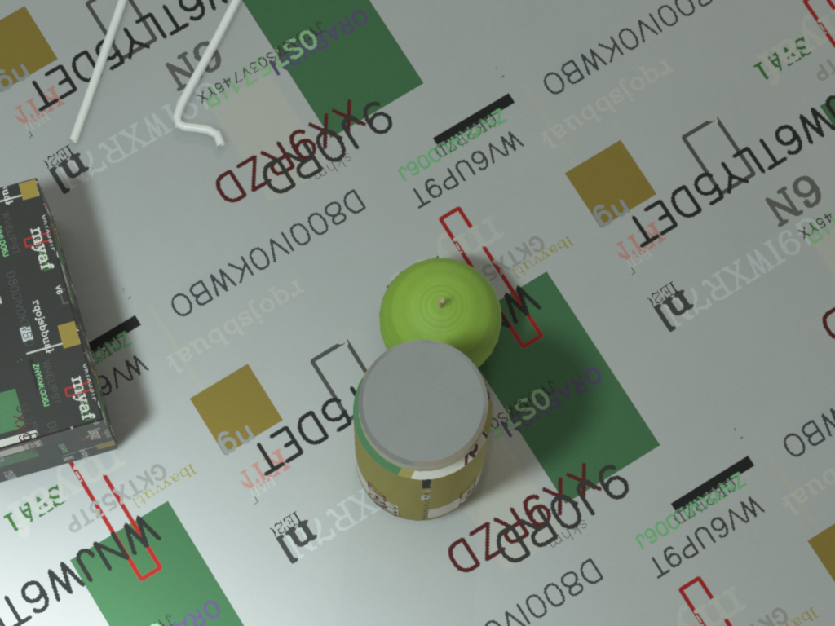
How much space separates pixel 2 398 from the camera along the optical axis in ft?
4.253

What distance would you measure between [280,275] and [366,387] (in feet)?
0.562

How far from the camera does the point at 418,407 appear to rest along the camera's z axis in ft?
4.035

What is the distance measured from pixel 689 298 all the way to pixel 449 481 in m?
0.194

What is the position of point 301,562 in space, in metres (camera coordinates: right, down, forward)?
(-0.057, 0.122, 1.355)

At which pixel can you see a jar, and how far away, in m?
[421, 429], 1.228 m

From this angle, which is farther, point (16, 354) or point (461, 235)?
point (461, 235)

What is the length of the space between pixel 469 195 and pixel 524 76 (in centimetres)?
6.9

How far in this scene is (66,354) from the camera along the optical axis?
1.302 meters

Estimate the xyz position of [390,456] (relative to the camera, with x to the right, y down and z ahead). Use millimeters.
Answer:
(-12, 63, 1226)

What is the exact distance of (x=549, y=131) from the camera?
4.618 ft

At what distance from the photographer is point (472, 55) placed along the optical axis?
1.417 m

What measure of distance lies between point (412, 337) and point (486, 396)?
4.22 inches

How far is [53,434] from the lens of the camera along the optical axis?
4.244ft

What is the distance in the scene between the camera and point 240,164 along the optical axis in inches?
55.18

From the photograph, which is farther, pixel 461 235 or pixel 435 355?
pixel 461 235

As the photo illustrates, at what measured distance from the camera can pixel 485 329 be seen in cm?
133.6

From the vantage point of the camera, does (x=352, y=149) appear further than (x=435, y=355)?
Yes
